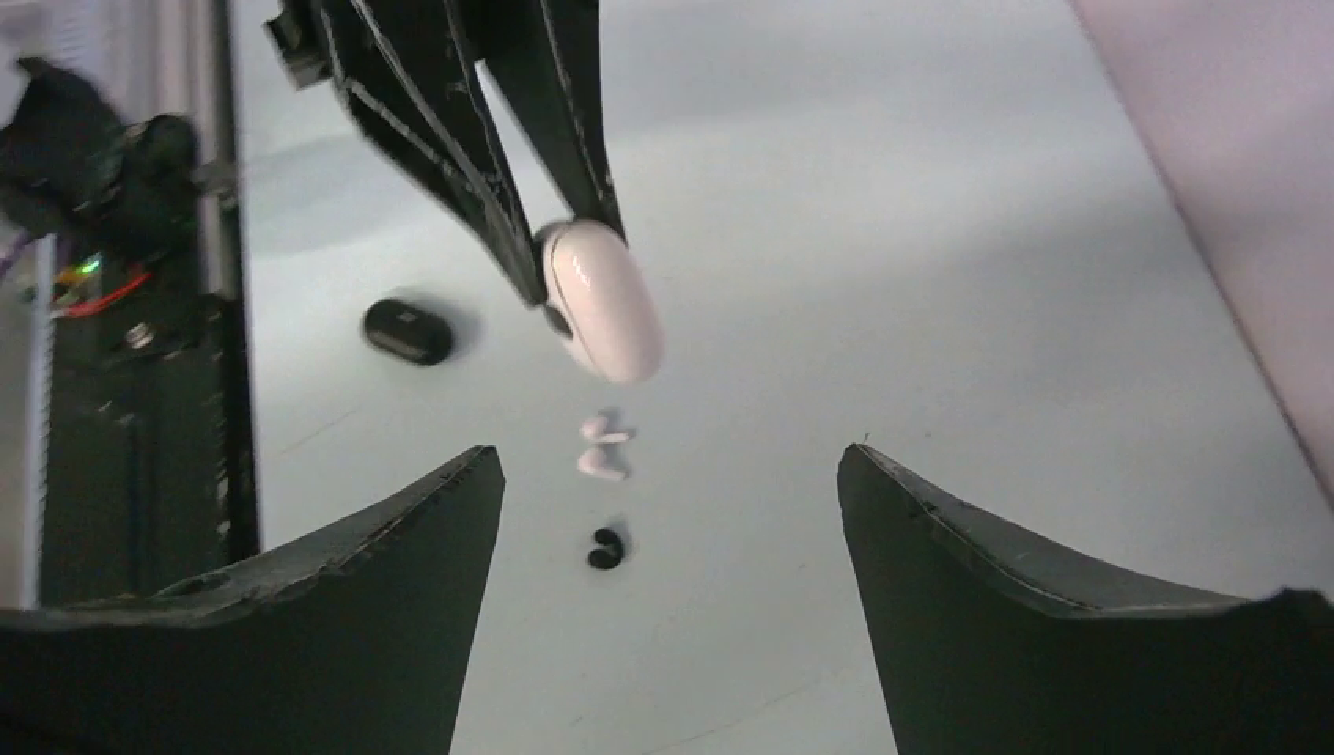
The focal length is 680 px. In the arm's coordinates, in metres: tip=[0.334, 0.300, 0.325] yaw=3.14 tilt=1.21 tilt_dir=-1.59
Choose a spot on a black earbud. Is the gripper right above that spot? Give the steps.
Black earbud: pixel (609, 554)
Spot straight below the gripper: (654, 558)
Offset right in the picture ≈ -0.029 m
Offset up in the picture ≈ 0.002 m
Picture right, in the arm's axes = (cos(yaw), sin(yaw)) = (cos(3.14), sin(3.14)) = (-1.000, 0.002)
Picture up, in the arm's axes = (-sin(yaw), cos(yaw)) = (-0.002, -1.000)
Move = offset right × picture right + offset up × picture up = -0.029 × (-1.000, 0.002) + 0.002 × (-0.002, -1.000) = (0.029, -0.002) m
Goal = tip + move = (0.334, 0.300) + (0.029, -0.002) = (0.363, 0.298) m
Distance to move = √(0.029² + (-0.002)²) = 0.029 m
Lined up (within 0.02 m)? 0.029 ≥ 0.02, so no
